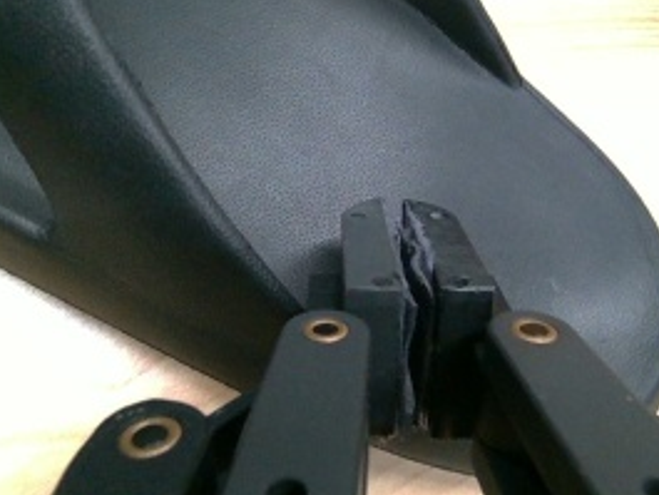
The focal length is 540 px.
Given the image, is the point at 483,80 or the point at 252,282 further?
the point at 483,80

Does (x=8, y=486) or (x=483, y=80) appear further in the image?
(x=483, y=80)

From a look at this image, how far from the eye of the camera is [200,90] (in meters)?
0.114

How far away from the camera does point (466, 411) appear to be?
0.278ft

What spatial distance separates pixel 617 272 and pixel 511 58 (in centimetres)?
6.8

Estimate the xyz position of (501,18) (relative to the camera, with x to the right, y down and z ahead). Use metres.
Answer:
(0.054, -0.072, 0.166)

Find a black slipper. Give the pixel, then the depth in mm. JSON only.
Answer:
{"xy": [249, 90], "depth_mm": 121}

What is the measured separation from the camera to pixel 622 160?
0.164 metres

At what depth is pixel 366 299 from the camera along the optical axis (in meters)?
0.079

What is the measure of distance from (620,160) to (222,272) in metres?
0.137

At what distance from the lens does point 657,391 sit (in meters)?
0.124

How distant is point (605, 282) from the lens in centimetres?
13.3

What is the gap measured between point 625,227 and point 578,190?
0.017 metres

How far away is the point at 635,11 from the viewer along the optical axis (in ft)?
0.601

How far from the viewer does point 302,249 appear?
10.8 cm

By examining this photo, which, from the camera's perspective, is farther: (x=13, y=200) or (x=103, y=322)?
(x=103, y=322)

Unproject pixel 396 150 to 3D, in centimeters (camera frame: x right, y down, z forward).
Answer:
(1.7, -2.4, 13.3)

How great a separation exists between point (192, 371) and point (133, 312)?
26 millimetres
